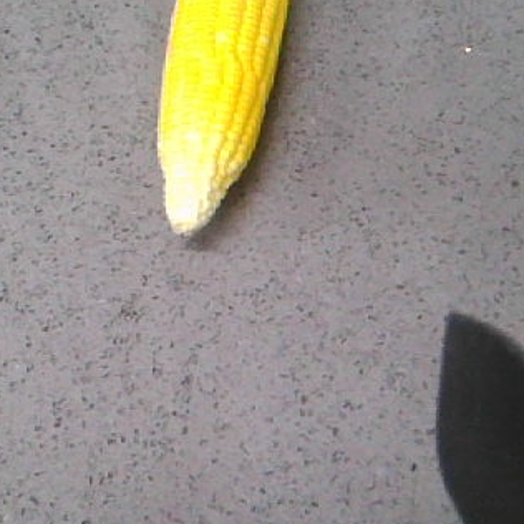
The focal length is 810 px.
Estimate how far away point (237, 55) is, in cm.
33.5
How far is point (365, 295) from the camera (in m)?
0.311
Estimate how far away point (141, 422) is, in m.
0.284
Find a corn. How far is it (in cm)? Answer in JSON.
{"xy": [228, 22], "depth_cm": 34.2}
